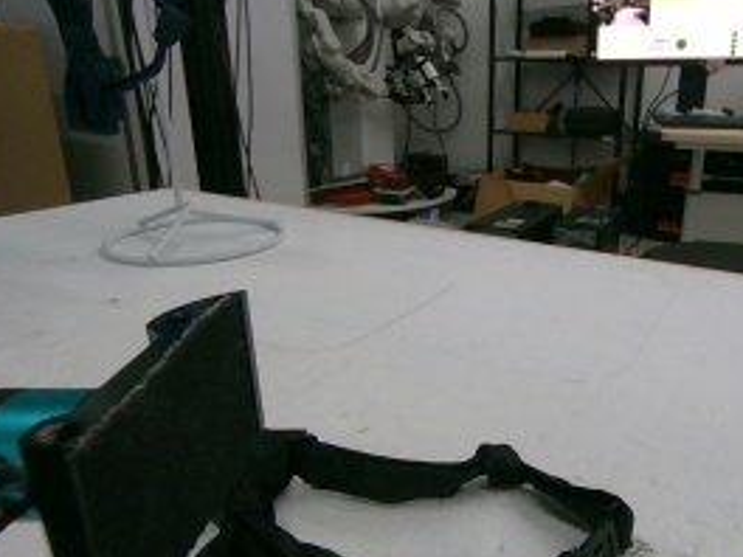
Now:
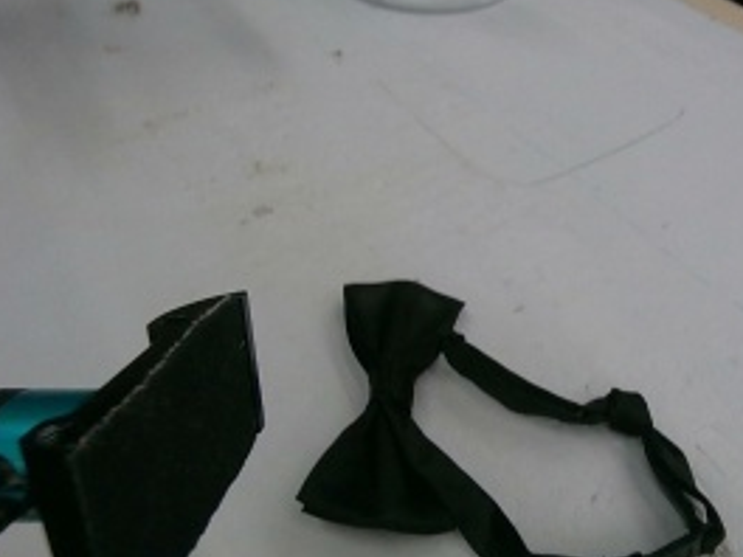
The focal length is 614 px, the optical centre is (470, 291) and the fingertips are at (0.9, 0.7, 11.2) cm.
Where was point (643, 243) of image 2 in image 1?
[459, 360]
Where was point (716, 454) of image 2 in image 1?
[594, 479]
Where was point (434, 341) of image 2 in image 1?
[284, 454]
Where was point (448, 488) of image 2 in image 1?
out of view
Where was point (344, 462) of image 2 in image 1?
out of view
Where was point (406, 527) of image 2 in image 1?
out of view
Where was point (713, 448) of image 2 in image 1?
[589, 476]
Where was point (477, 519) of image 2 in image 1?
out of view
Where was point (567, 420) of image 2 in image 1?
[445, 495]
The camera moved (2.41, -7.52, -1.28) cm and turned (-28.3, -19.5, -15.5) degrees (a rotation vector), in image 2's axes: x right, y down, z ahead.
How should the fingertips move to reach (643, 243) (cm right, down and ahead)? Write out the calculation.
Match in image 1: (459, 360)
Lens distortion: small
Without the rotation = (459, 360) rotated by (28.3, 19.5, 15.5) degrees = (709, 66)
Parallax in y = 66 − 243 = -177 px
Pixels from centre = 66 − 291 = -225 px
Depth = (focal length × move down − pixels from centre × move ahead) / parallax = (614 × (-7.52) − (-225) × (-1.28)) / (-177) = (-4617.28 − 288) / (-177) = -4905.28 / (-177) = 27.7 cm
Right of the camera = (x − centre x) × depth / focal length = (643 − 470) × 27.7 / 614 = 7.8 cm
Down from the camera = (y − centre y) × depth / focal length = (243 − 291) × 27.7 / 614 = -2.2 cm
From the fingertips = (right, down, depth) − fingertips = (7.8, -2.2, 27.7) − (0.9, 0.7, 11.2) = (6.9, -2.9, 16.5) cm
Would closing now pinch that exact spot? no
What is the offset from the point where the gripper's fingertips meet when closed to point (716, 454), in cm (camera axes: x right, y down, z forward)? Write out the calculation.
Match in image 1: (594, 479)
Lens distortion: small
Without the rotation = (594, 479) rotated by (28.3, 19.5, 15.5) degrees = (808, 233)
Parallax in y = 233 − 454 = -221 px
Pixels from centre = 233 − 291 = -58 px
Depth = (focal length × move down − pixels from centre × move ahead) / parallax = (614 × (-7.52) − (-58) × (-1.28)) / (-221) = (-4617.28 − 74.24) / (-221) = -4691.52 / (-221) = 21.2 cm
Right of the camera = (x − centre x) × depth / focal length = (716 − 470) × 21.2 / 614 = 8.5 cm
Down from the camera = (y − centre y) × depth / focal length = (454 − 291) × 21.2 / 614 = 5.6 cm
From the fingertips = (right, down, depth) − fingertips = (8.5, 5.6, 21.2) − (0.9, 0.7, 11.2) = (7.6, 4.9, 10.0) cm
Would closing now pinch that exact spot? no
